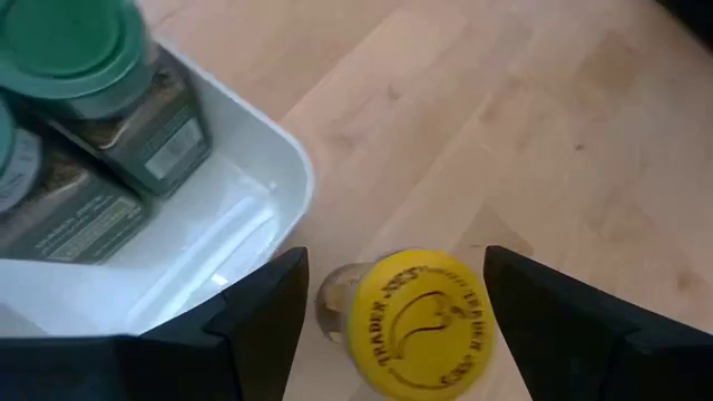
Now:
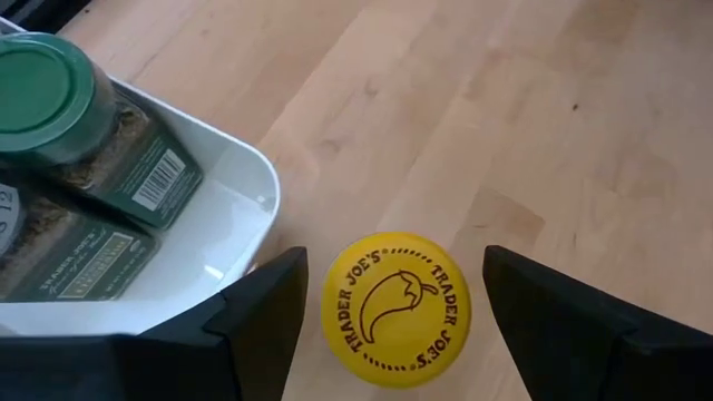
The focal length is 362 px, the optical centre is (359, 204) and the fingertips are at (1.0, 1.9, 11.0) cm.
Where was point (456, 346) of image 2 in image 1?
[476, 371]
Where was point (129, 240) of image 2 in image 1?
[131, 206]
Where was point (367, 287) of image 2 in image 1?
[401, 303]
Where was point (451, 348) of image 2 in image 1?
[472, 372]
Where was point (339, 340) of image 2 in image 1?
[367, 352]
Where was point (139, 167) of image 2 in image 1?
[161, 134]
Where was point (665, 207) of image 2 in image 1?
[638, 255]
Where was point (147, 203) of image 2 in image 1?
[157, 171]
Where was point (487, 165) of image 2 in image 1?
[491, 187]
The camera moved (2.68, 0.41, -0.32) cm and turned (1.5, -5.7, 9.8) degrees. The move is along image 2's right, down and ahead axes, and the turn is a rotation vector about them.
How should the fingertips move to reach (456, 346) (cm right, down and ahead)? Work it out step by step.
In image 1: (476, 371)
Lens distortion: small
With the camera's turn undone = (476, 371) rotated by (-1.5, 5.7, -9.8) degrees = (548, 363)
Parallax in x = 548 - 456 = 92 px
Pixels from centre = 548 - 359 = 189 px
Depth = (focal length * move right - pixels from centre * move ahead) / parallax = (362 * 2.68 - 189 * (-0.32)) / 92 = (970.16 - (-60.48)) / 92 = 1030.64 / 92 = 11.2 cm
Right of the camera = (x - centre x) * depth / focal length = (456 - 359) * 11.2 / 362 = 3.0 cm
Down from the camera = (y - centre y) * depth / focal length = (346 - 204) * 11.2 / 362 = 4.4 cm
From the fingertips = (right, down, depth) - fingertips = (3.0, 4.4, 11.2) - (1.0, 1.9, 11.0) = (2.0, 2.5, 0.2) cm
Between the fingers? no
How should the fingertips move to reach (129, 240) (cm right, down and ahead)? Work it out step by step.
In image 1: (131, 206)
Lens distortion: small
With the camera's turn undone = (131, 206) rotated by (-1.5, 5.7, -9.8) degrees = (182, 249)
Parallax in x = 182 - 129 = 53 px
Pixels from centre = 182 - 359 = -177 px
Depth = (focal length * move right - pixels from centre * move ahead) / parallax = (362 * 2.68 - (-177) * (-0.32)) / 53 = (970.16 - 56.64) / 53 = 913.52 / 53 = 17.2 cm
Right of the camera = (x - centre x) * depth / focal length = (129 - 359) * 17.2 / 362 = -10.9 cm
Down from the camera = (y - centre y) * depth / focal length = (240 - 204) * 17.2 / 362 = 1.7 cm
From the fingertips = (right, down, depth) - fingertips = (-10.9, 1.7, 17.2) - (1.0, 1.9, 11.0) = (-11.9, -0.2, 6.2) cm
Between the fingers? no
